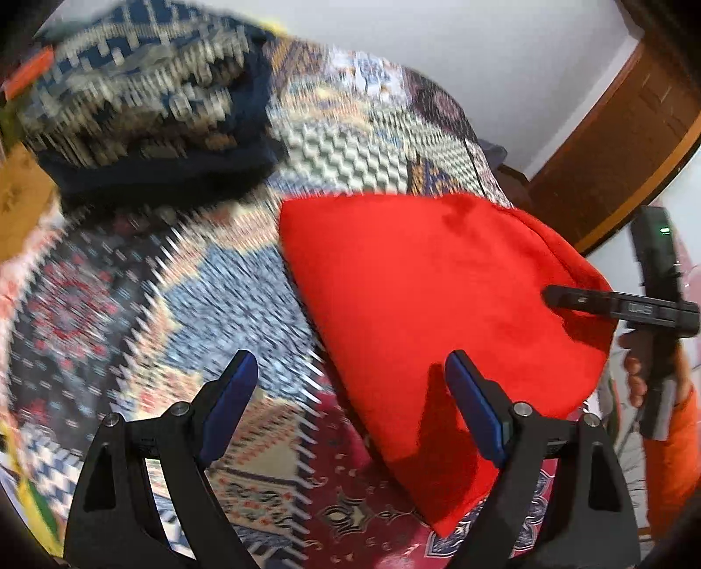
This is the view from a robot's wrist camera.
I'd like to know which is nearer the camera: point (512, 428) or the patterned bedspread at pixel (197, 307).
Answer: point (512, 428)
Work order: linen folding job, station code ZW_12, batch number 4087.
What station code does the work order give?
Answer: The work order gives the station code ZW_12.
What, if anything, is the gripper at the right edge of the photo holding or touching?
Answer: It is gripping the edge of a piece of red cloth.
between point (207, 198) and point (465, 130) which is further from camera
Answer: point (465, 130)
Is point (208, 289) farther from the camera than the spot at pixel (438, 315), or is it the other way around?
Answer: point (208, 289)
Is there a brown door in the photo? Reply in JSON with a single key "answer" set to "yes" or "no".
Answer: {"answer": "yes"}
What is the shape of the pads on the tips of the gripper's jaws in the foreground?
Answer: The pads are roughly rectangular with rounded ends.
